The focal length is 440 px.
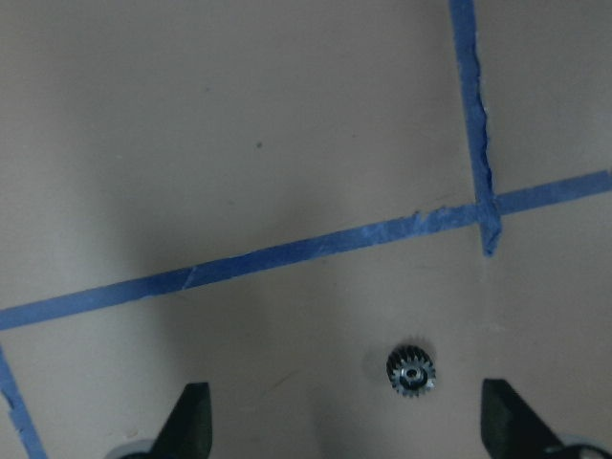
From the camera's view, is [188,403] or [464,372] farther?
[464,372]

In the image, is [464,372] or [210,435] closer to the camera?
[210,435]

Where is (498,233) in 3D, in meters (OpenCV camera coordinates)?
(0.078, 0.002, 0.183)

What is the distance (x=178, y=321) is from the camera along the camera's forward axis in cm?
19.0

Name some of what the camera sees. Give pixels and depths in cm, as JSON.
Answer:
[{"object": "flat brown paper table", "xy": [238, 143], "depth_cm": 17.3}]

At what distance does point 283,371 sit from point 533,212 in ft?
0.41

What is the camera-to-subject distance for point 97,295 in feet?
0.61

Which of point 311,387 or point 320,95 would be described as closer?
point 320,95

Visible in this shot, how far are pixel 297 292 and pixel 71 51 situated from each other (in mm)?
127

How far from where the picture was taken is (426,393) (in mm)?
199

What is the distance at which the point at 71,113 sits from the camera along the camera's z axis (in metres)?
0.17

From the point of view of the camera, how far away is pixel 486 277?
18.7cm

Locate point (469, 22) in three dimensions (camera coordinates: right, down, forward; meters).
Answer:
(0.059, -0.076, 0.163)

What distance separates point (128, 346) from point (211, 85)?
116 millimetres

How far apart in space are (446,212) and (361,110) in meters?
0.05

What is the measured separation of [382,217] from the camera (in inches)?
7.11

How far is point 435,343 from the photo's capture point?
0.635 feet

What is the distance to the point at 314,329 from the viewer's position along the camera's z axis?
19.1 centimetres
